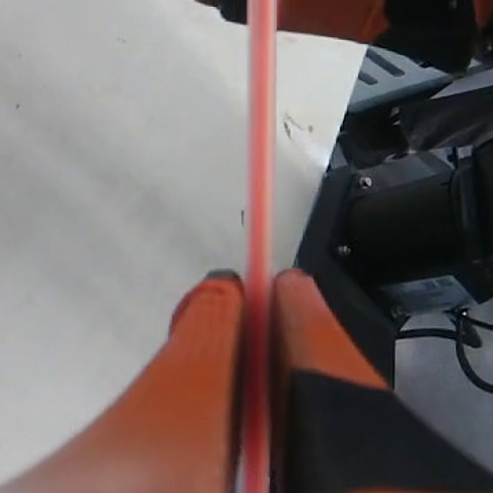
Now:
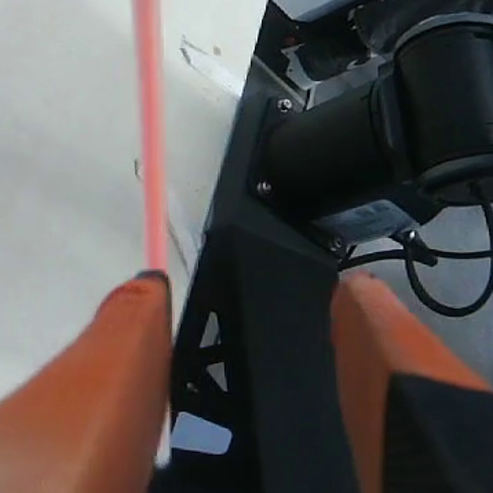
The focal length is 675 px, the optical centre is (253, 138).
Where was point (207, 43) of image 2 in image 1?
[303, 121]
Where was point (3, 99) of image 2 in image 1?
[153, 144]
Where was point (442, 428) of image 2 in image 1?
on the gripper
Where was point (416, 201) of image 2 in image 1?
[479, 281]
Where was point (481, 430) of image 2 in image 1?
on the gripper
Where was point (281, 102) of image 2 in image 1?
[363, 179]
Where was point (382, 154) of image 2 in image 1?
[456, 234]
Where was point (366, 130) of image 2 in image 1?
[444, 211]
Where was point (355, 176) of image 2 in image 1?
[429, 251]
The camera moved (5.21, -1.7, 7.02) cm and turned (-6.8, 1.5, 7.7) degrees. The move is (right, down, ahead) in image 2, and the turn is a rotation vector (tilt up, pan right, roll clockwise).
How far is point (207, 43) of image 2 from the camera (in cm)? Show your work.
In image 1: (303, 121)
Lens distortion: small
Without the rotation = (303, 121) rotated by (6.8, -1.5, -7.7) degrees = (278, 35)
Disparity in x = 278 - 207 = 71 px
Pixels from centre = 278 - 253 = 25 px
Depth = (focal length * move right - pixels from centre * move ahead) / disparity = (675 * 5.21 - 25 * 7.02) / 71 = (3516.75 - 175.5) / 71 = 3341.25 / 71 = 47.1 cm
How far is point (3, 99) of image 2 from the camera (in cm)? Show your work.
In image 1: (153, 144)
Lens distortion: small
Without the rotation = (153, 144) rotated by (6.8, -1.5, -7.7) degrees = (131, 78)
Disparity in x = 131 - 3 = 128 px
Pixels from centre = 131 - 253 = -122 px
Depth = (focal length * move right - pixels from centre * move ahead) / disparity = (675 * 5.21 - (-122) * 7.02) / 128 = (3516.75 - (-856.44)) / 128 = 4373.19 / 128 = 34.2 cm
